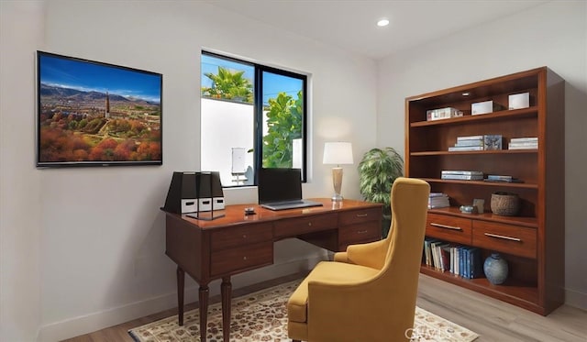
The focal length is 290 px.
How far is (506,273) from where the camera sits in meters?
2.66

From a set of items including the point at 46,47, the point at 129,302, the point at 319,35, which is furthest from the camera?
the point at 319,35

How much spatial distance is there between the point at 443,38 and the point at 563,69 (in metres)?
1.20

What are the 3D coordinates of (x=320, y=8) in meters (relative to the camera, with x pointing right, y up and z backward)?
(0.25, 1.49, -2.71)

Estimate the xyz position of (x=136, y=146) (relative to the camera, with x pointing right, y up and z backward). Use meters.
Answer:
(-1.20, 0.19, -2.24)

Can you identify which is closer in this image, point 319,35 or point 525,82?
point 525,82

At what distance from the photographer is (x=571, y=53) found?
2.50m

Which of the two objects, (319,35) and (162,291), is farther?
(319,35)

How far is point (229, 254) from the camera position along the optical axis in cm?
187

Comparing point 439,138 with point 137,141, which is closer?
point 137,141

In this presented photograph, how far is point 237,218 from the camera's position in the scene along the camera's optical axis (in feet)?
6.71

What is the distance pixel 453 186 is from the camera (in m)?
3.31

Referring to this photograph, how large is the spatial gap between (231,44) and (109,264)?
2.10 m

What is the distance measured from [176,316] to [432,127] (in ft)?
10.7

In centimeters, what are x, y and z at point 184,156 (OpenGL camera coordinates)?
(-92, 12, -250)

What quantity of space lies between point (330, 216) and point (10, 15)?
2.21 metres

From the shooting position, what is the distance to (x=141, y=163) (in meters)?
2.26

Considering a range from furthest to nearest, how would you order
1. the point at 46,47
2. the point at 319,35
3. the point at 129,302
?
the point at 319,35 > the point at 129,302 > the point at 46,47

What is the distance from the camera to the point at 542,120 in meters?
2.29

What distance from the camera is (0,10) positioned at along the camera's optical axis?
3.69ft

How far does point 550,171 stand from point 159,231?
3.18 metres

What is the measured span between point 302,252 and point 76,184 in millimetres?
2178

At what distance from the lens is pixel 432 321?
2.21 m
